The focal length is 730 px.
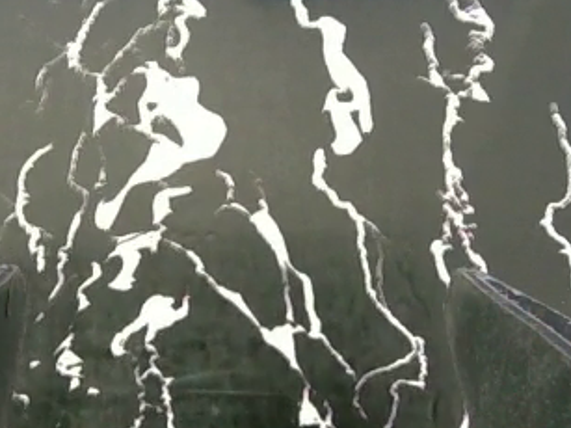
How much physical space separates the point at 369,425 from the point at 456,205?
0.225ft

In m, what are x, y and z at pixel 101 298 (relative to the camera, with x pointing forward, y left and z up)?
(0.198, 0.051, -0.023)

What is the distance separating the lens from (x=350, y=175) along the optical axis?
8.57 inches

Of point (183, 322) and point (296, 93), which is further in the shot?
point (296, 93)

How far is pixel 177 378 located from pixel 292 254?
47 millimetres

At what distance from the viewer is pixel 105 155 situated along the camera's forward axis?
21.7 cm

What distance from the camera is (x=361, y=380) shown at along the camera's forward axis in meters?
0.192

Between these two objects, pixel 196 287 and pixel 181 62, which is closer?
pixel 196 287

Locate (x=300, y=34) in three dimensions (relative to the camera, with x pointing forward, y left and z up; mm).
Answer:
(240, -5, 59)

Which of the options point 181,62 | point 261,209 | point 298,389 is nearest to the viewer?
point 298,389

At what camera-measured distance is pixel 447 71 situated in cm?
23.6

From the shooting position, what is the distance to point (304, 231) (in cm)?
20.9

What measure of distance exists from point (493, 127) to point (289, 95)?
0.209 ft

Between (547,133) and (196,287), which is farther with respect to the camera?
(547,133)

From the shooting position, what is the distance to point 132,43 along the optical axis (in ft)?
0.774

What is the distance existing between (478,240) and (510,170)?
0.026 meters

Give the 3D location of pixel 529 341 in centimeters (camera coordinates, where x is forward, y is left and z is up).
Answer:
(11.0, -3.6, -1.9)

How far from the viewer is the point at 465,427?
7.39 inches

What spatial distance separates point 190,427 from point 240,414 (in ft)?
0.043

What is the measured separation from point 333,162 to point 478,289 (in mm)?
93

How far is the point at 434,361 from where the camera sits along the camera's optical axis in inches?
7.65

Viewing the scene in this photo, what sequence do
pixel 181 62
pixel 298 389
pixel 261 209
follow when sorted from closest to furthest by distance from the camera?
pixel 298 389 → pixel 261 209 → pixel 181 62

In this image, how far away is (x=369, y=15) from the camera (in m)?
0.245
